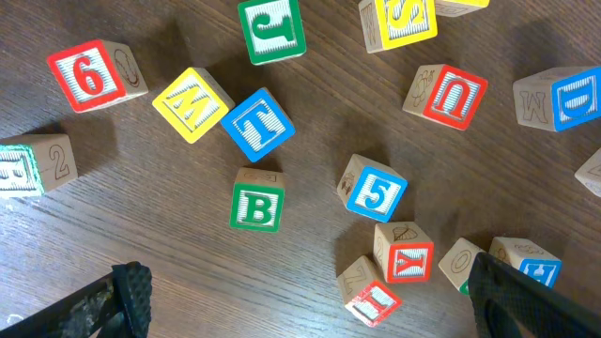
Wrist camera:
Input: If pixel rows were numbered from the bottom of the photo upward, which of the green block @ (269, 17) or the blue-topped block @ (257, 125) would sit on a higher-numbered row?
Output: the green block
Input: If the gripper closed right now aiming at the yellow block @ (191, 104), on which side of the yellow block @ (191, 104), from the camera's view, would the gripper close, right or left?
Output: right
Input: Would a gripper nudging the yellow block @ (191, 104) straight to the image's closest side edge push it left or right?
Output: left
Input: If you pan a magnifier downward starting at the photo's top edge, which of the green block @ (269, 17) or the blue-topped block @ (257, 125) does it pass over first?
Output: the green block
